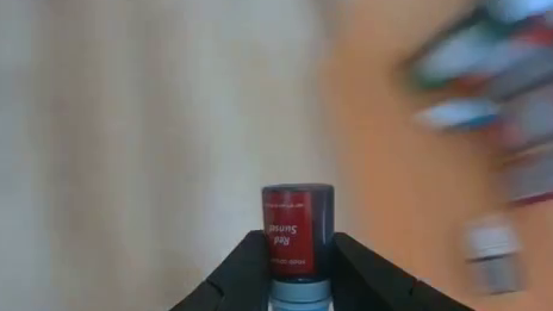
[INFO] the red-labelled bottle breadth: 0.7 inches
[INFO] depth at the red-labelled bottle: 3.7 inches
[INFO] the red-labelled bottle length: 0.9 inches
